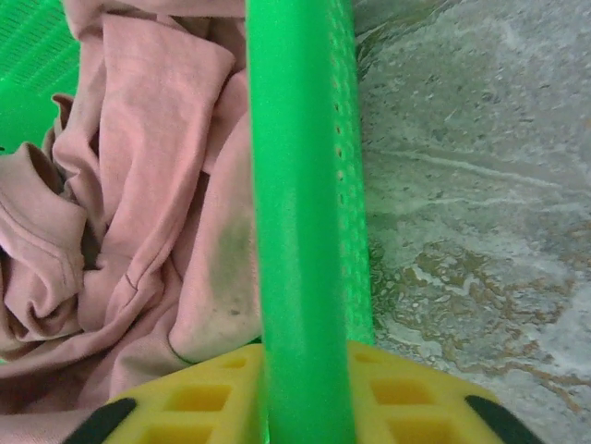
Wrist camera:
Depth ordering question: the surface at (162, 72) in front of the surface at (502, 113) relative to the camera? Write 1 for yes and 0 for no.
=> 0
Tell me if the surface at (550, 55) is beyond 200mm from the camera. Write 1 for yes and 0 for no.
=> 0
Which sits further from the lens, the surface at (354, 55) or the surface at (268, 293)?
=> the surface at (354, 55)
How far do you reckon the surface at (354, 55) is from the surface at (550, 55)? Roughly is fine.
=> 71mm
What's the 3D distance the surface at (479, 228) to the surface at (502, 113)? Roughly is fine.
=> 41mm
